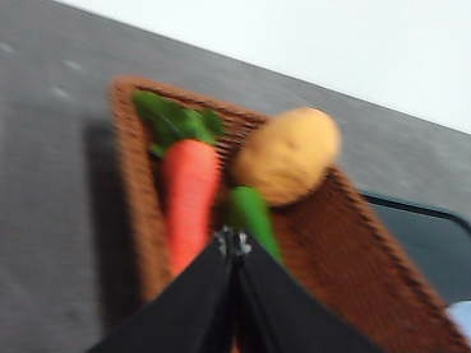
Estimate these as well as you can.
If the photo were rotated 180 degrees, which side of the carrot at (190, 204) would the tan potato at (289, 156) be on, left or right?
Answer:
left
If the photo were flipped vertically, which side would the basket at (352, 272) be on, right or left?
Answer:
right
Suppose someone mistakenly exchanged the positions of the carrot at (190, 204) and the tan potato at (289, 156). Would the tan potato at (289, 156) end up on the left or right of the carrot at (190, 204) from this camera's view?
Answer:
left
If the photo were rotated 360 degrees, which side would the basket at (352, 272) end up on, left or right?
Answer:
right
